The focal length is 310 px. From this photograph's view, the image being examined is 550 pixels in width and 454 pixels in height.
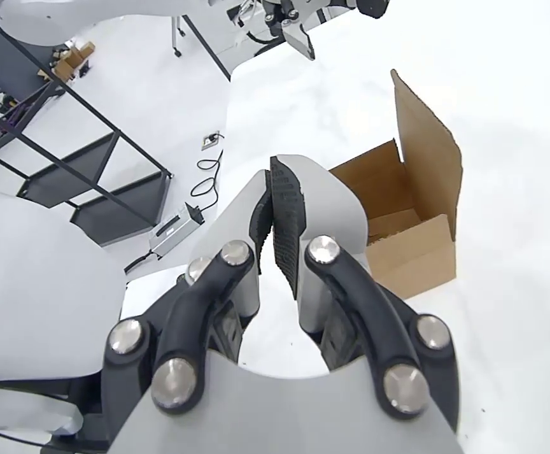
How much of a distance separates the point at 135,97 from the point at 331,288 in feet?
10.437

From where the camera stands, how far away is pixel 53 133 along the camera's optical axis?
3163 millimetres

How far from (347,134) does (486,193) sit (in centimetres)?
19.1

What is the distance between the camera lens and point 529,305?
233mm

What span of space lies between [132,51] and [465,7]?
413.2cm

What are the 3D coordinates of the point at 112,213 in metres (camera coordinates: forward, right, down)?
(1.737, -0.900, -0.074)

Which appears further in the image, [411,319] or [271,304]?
[271,304]

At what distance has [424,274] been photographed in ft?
0.815

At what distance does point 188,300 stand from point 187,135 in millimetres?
2058

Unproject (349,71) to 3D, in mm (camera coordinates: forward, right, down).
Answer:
(465, 119, -254)

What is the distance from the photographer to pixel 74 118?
3.135 m

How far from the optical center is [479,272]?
0.260 meters

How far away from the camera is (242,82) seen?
0.609 meters

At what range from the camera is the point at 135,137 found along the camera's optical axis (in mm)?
2269

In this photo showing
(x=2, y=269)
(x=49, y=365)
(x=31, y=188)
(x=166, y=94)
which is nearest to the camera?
(x=2, y=269)

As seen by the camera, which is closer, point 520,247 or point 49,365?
point 520,247

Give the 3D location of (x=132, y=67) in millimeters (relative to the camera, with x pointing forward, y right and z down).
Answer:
(3184, -1584, -1718)

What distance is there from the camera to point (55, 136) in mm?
3089

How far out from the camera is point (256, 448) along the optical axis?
0.058m

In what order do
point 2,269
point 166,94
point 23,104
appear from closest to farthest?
point 2,269 → point 23,104 → point 166,94

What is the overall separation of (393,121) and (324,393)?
38.4cm

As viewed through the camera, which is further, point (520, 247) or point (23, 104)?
point (23, 104)

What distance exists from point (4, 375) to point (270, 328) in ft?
0.810
